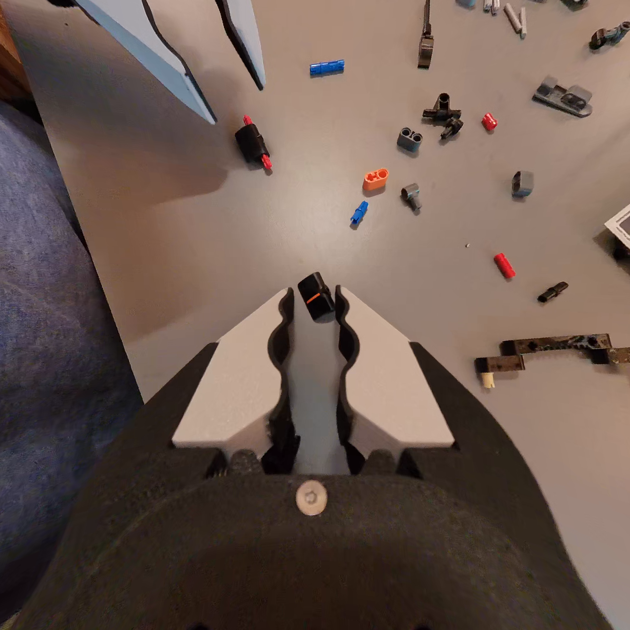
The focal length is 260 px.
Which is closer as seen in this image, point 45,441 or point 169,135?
point 45,441

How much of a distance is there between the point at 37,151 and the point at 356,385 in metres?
0.249

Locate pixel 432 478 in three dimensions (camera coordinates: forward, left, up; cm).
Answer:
(5.6, -2.5, -3.5)

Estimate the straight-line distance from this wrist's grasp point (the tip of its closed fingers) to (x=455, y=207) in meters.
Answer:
0.104

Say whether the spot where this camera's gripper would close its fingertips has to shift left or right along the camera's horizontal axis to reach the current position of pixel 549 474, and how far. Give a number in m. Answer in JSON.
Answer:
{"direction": "right", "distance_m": 0.121}

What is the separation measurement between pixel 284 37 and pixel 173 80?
116 mm

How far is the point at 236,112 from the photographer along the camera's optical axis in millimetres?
182

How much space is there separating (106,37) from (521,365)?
1.163 ft

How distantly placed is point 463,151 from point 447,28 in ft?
0.341

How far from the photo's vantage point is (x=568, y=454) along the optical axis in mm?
138

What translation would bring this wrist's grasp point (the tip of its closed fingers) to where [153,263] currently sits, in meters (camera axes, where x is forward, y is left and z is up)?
(0.009, 0.099, 0.017)

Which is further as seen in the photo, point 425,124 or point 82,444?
point 425,124

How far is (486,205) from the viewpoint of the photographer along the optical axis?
0.166m

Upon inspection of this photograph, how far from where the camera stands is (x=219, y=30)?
195 mm

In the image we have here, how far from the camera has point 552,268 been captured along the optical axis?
15.8cm

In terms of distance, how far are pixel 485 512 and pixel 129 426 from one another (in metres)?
0.081

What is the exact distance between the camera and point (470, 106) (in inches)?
7.10

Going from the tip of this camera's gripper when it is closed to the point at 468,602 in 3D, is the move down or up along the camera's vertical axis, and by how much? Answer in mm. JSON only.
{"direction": "down", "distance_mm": 57}

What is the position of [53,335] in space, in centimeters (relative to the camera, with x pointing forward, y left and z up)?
(12.9, 12.7, -1.0)

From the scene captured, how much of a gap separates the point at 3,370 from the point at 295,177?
0.570 feet

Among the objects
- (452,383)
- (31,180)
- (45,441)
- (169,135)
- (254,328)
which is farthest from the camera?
(169,135)

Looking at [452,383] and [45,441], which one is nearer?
[452,383]

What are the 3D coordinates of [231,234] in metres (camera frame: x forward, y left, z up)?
(0.165, 0.052, 0.050)

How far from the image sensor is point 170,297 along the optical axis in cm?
15.7

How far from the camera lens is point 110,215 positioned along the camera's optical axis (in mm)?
168

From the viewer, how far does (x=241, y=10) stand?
4.93 inches

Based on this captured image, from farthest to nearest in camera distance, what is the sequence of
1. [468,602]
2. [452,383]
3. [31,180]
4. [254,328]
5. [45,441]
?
[31,180] > [45,441] > [254,328] > [452,383] > [468,602]
